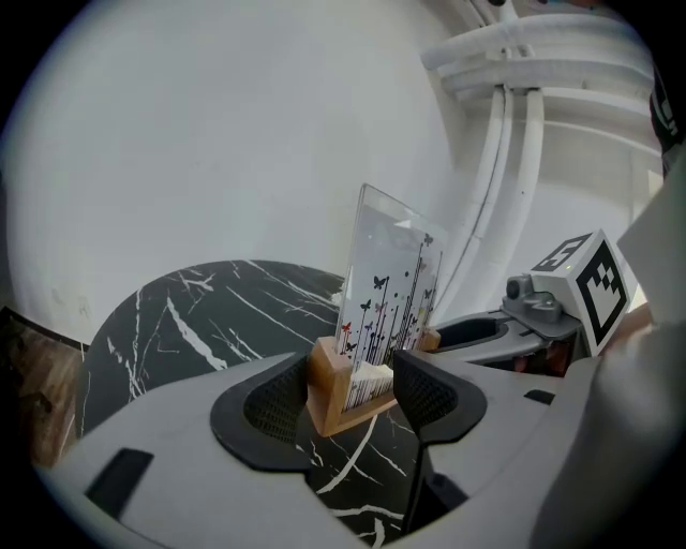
> Given the spot at (282,143) and the pane @ (386,290), return the one farther from the camera.
It would be the spot at (282,143).
> What distance separates the spot at (402,277) from the camera? Answer in millimetres.
I'd estimate 89 millimetres.
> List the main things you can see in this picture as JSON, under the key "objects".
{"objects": ["gripper with two black fingers", "clear panel with butterfly and plant designs", "wooden holder", "dark marble-patterned round table", "white cube with black square markers", "white pipes", "white wall"]}
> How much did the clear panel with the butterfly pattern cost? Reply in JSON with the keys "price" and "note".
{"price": null, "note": "The photo doesn't show what it cost, so I can't tell."}
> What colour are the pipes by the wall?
The pipes are white.
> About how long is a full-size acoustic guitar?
About 1 metre.
> What is the depth value of the spot at (207,221)? Answer in millimetres.
I'd say 431 millimetres.
